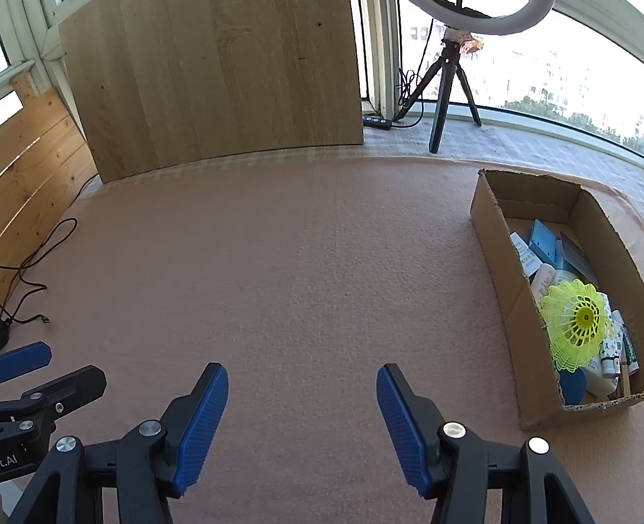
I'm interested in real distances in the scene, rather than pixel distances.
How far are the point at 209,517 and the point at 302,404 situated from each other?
121 millimetres

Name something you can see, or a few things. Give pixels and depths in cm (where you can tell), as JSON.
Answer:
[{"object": "cardboard box", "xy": [505, 294], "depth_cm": 24.1}, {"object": "pink carpet", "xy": [300, 269], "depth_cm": 30.8}, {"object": "yellow shuttlecock", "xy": [576, 328]}, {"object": "tripod", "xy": [448, 61], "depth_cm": 39.1}, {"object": "wooden board", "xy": [211, 61], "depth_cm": 39.2}]

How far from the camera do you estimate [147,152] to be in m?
0.49

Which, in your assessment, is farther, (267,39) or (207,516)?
(267,39)

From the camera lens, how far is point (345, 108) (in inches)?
17.26

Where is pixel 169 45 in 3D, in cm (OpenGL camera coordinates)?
(-24.2, 37.2, -36.6)

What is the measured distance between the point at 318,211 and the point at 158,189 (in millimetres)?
299

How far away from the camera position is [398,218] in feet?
1.13

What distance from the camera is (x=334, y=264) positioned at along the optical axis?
30.8 cm

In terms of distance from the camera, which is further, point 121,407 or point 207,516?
point 121,407

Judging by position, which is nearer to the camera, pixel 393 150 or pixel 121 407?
pixel 121 407

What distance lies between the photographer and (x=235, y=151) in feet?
1.62

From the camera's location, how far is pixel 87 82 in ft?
1.27

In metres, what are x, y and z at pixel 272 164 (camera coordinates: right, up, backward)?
(-0.075, 0.154, -0.457)

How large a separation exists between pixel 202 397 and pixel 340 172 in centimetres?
38.1

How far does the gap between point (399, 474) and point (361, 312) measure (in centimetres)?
14.2

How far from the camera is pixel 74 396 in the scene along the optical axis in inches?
4.03

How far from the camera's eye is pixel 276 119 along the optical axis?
0.46 m
